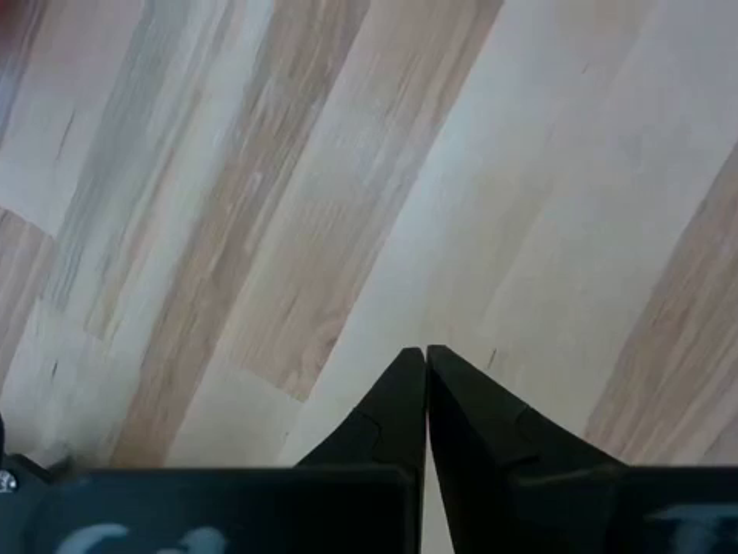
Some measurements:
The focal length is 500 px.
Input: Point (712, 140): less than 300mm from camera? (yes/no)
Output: Yes
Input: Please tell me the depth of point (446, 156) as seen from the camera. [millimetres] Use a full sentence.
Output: The z-distance from the camera to point (446, 156) is 177mm.
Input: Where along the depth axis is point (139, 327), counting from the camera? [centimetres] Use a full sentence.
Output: In this image, the depth of point (139, 327) is roughly 21.2cm.
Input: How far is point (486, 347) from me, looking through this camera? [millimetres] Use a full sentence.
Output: In camera coordinates, point (486, 347) has a depth of 178mm.
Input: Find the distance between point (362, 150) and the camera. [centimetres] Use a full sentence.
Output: From the lens, point (362, 150) is about 18.4cm away.
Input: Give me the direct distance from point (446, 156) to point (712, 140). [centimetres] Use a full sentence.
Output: Point (712, 140) lies at a distance from point (446, 156) of about 8.5cm.
